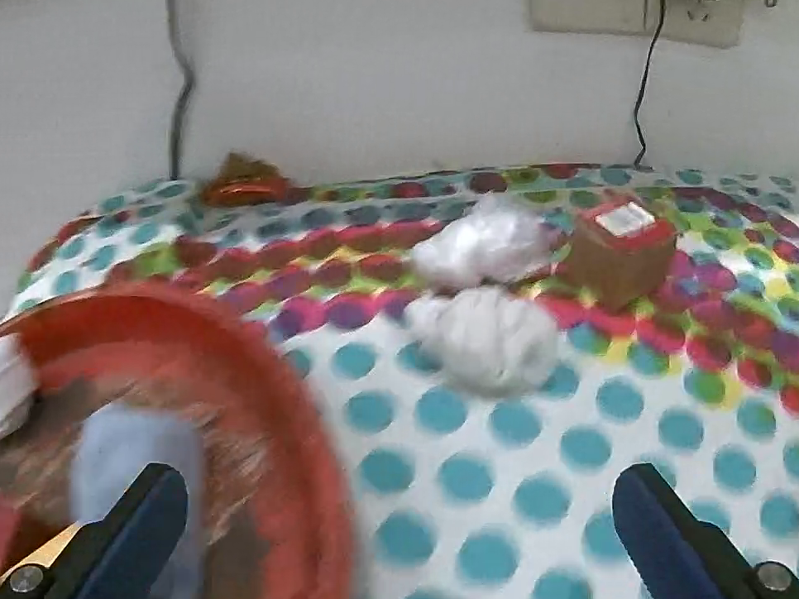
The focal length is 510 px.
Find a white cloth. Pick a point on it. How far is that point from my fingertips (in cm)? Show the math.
Where the fingertips would meet: pixel (399, 454), depth ~ 13.1 cm
White cloth: pixel (491, 339), depth ~ 21.6 cm
Ahead = object depth - fingertip depth = 21.6 - 13.1 = 8.5 cm
Right of the fingertips ~ 3.9 cm
Down from the fingertips ~ -2.7 cm
Straight-line distance = sqrt(ahead**2 + right**2 + down**2) = sqrt(8.5**2 + 3.9**2 + (-2.7)**2) = 9.7 cm
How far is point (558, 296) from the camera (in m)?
0.28
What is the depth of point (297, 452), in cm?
22.2
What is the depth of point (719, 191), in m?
0.35
